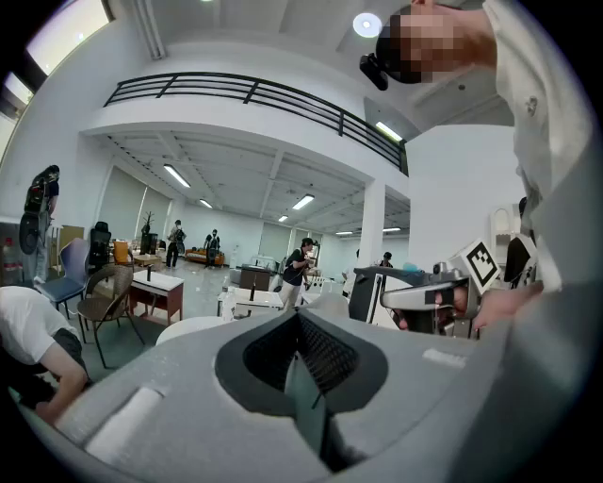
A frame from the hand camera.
estimated depth of the spot at pixel (407, 275)	1.00 m
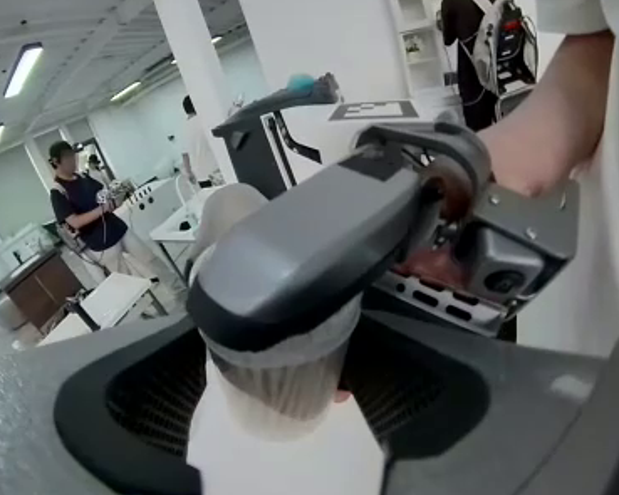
estimated depth of the spot at pixel (89, 15)	1.35 m
